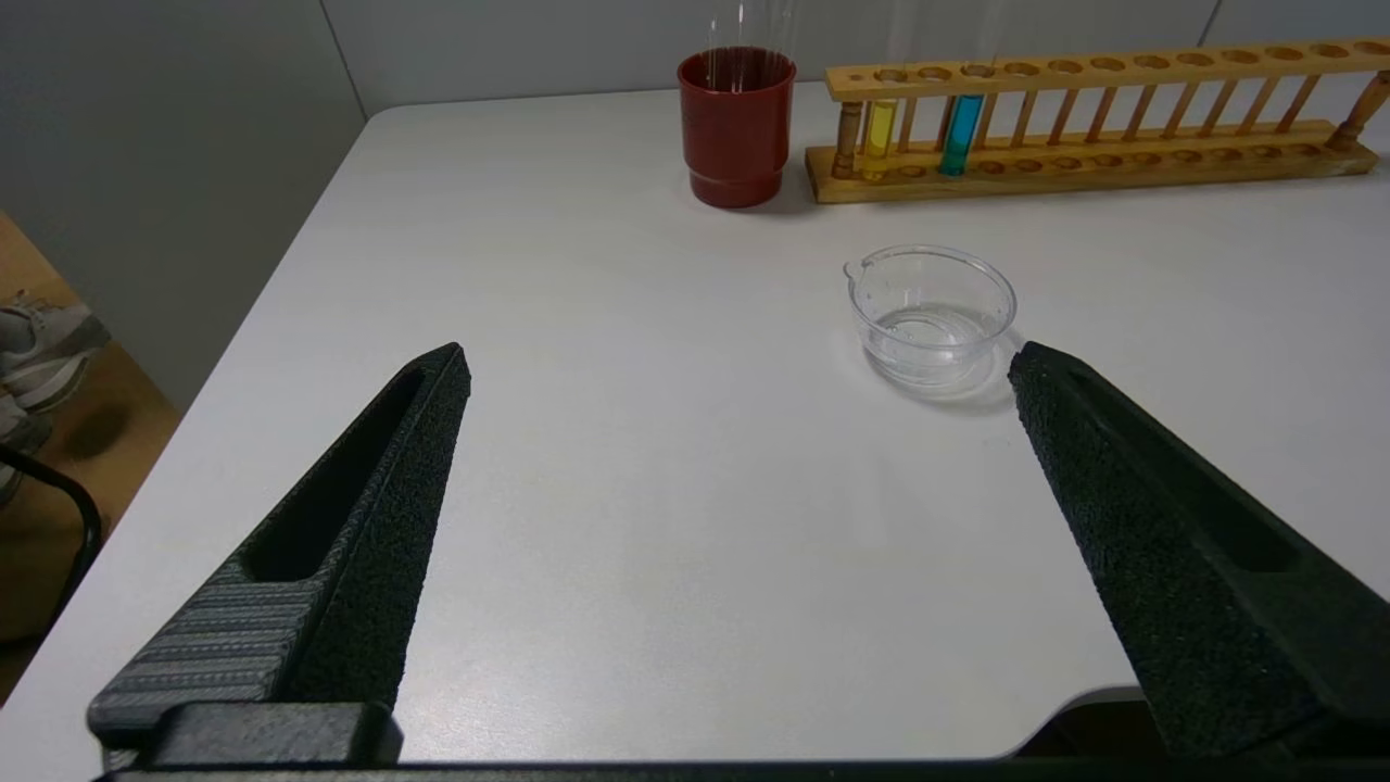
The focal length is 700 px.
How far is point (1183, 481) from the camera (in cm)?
8.8
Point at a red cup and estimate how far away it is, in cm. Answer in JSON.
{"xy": [735, 104], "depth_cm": 45.5}
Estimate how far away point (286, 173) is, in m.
0.735
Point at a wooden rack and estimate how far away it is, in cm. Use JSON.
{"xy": [1175, 153], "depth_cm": 51.0}
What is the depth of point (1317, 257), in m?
0.441
